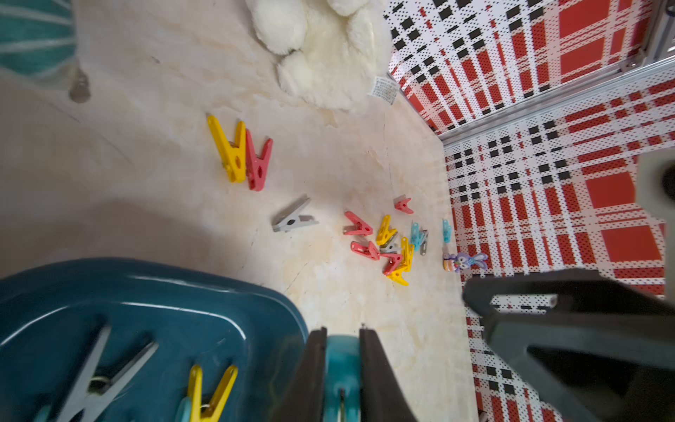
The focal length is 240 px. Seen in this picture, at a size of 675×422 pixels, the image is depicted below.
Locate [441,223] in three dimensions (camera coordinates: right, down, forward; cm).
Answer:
(26.0, 3.7, 61.4)

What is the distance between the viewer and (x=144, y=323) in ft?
0.49

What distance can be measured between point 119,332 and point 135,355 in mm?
17

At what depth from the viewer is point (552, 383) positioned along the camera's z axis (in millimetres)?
103

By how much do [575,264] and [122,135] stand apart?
32.41 inches

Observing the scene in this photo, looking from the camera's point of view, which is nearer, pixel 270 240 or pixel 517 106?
pixel 270 240

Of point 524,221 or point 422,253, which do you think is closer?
point 422,253

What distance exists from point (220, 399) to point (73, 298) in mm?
106

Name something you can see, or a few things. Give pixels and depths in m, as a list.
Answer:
- grey clothespin (292, 218): 0.244 m
- light blue clothespin (341, 365): 0.078 m

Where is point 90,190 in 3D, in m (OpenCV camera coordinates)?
(-0.154, -0.010, 0.145)

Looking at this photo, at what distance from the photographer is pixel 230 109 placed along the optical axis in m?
0.23

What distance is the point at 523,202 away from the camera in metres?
0.65

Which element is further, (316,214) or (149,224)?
(316,214)

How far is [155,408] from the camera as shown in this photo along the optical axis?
14.6cm

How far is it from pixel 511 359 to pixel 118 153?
0.25 m

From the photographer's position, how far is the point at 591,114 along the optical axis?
589mm

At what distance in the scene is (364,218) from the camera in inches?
14.14

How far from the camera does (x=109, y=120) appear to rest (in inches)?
6.20
